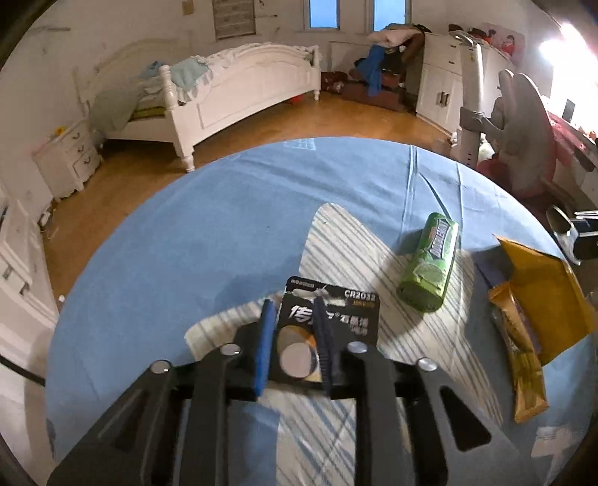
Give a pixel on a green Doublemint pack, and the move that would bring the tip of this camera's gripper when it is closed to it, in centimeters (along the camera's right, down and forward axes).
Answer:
(430,262), offset (8.2, -2.7, -1.0)

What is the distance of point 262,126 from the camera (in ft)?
5.524

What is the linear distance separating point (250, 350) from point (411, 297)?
97 millimetres

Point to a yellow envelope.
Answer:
[546,299]

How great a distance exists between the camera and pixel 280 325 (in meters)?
0.115

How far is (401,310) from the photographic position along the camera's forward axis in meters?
0.127

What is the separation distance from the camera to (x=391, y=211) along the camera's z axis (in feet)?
0.598

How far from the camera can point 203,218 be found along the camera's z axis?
17.6 centimetres

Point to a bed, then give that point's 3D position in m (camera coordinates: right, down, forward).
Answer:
(239,94), at (-0.381, -1.099, 1.326)

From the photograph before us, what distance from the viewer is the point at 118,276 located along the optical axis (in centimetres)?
13.9

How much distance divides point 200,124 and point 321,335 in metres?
1.474

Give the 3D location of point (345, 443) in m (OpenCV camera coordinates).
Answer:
(0.025, 0.094, 0.080)

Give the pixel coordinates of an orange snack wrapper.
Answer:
[520, 359]

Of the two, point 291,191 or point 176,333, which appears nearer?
point 176,333

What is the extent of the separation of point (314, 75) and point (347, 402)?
9.292 feet

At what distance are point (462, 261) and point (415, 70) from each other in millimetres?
2945

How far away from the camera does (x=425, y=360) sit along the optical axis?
6.7 centimetres

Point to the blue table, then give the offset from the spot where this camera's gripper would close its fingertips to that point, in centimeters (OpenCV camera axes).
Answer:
(187, 239), offset (-8.0, -4.2, 3.2)

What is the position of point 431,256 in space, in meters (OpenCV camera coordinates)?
(0.084, 0.004, 0.123)

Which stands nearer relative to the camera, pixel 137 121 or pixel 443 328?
pixel 443 328

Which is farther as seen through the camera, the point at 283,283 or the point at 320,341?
the point at 283,283

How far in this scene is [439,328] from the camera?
4.63 inches
